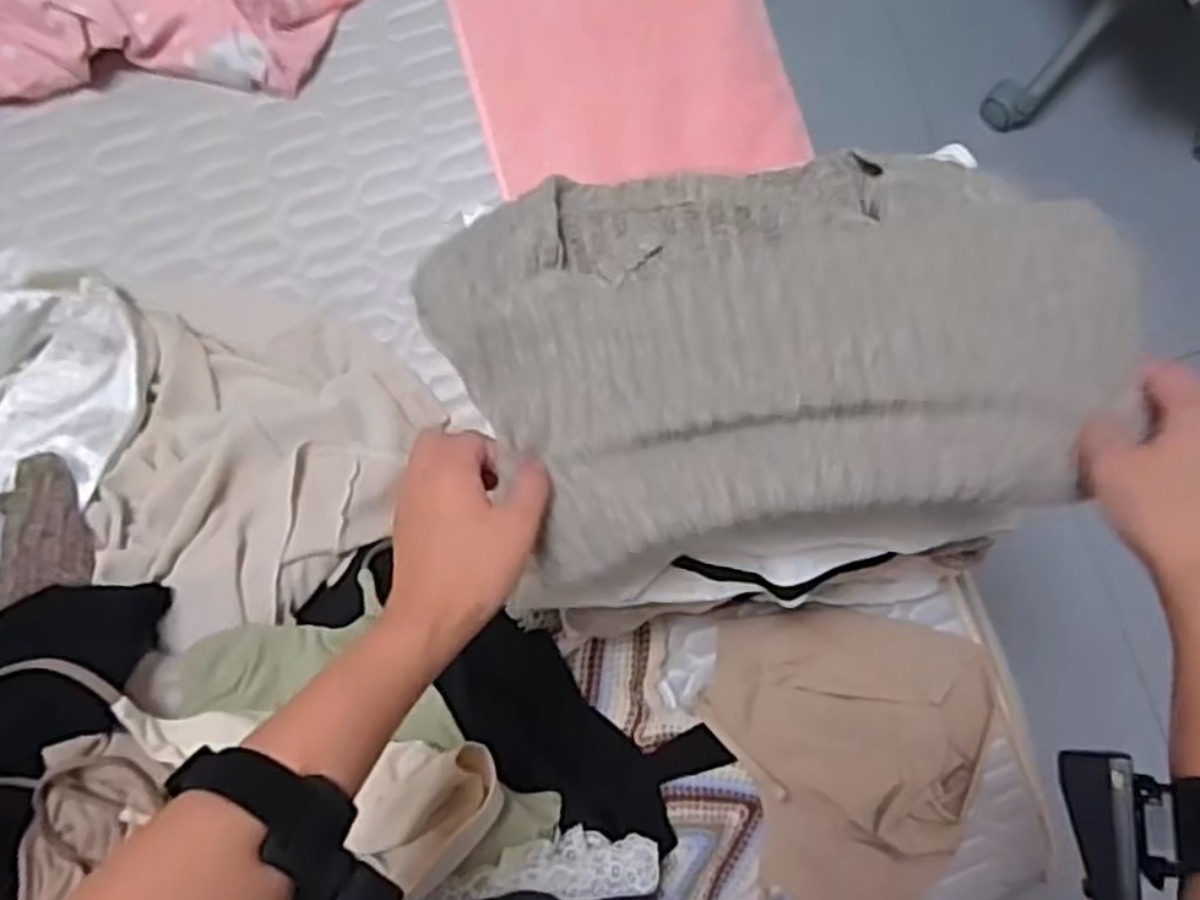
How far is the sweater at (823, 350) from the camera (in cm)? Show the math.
Opposite edges: (469, 396), (1135, 263)
Real span ≈ 36.2 cm
Span in pixels = √((1135 - 469)² + (396 - 263)²) = 679 px
Focal length ≈ 890 px
Distance = focal length × real span / span in pixels = 890 × 36.2 / 679 = 47.4 cm
